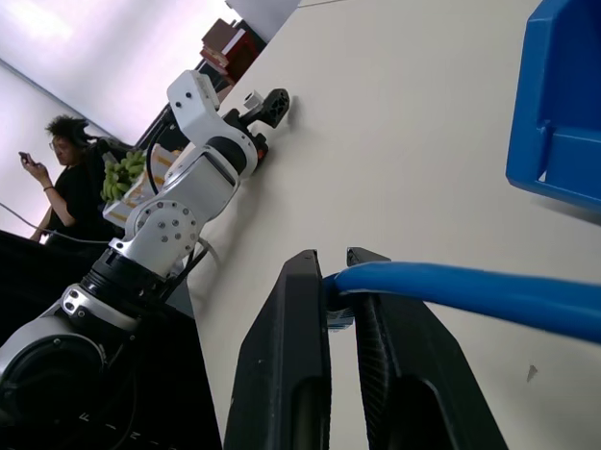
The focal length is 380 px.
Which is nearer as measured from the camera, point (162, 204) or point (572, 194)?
point (572, 194)

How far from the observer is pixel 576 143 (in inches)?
5.35

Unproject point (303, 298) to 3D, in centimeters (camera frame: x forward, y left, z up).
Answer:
(7.2, -0.1, -1.4)

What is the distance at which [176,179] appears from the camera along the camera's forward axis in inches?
14.47

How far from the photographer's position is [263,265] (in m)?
0.331

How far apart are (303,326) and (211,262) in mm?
356

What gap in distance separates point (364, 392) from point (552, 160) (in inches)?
4.90

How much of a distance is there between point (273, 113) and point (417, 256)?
0.981 ft

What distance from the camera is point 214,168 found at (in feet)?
1.245

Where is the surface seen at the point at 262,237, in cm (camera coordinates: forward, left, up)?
(35.9, 3.5, -1.1)

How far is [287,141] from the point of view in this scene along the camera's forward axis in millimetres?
430

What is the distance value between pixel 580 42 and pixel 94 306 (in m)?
0.353

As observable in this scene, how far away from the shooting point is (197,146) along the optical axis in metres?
0.402

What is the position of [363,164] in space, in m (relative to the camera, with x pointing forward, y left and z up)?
(0.303, -0.049, 0.048)

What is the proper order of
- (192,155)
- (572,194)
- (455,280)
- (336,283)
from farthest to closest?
1. (192,155)
2. (572,194)
3. (336,283)
4. (455,280)

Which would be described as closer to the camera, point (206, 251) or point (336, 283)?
point (336, 283)

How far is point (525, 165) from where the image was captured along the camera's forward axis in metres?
0.152

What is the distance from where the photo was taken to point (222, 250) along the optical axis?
0.403 meters

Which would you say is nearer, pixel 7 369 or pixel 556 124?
pixel 556 124

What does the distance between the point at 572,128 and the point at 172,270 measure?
0.338 meters

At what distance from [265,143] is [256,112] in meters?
0.041

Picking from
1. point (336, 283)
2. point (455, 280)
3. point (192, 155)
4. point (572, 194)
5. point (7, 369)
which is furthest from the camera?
point (192, 155)

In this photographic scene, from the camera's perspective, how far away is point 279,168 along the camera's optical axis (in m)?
0.410
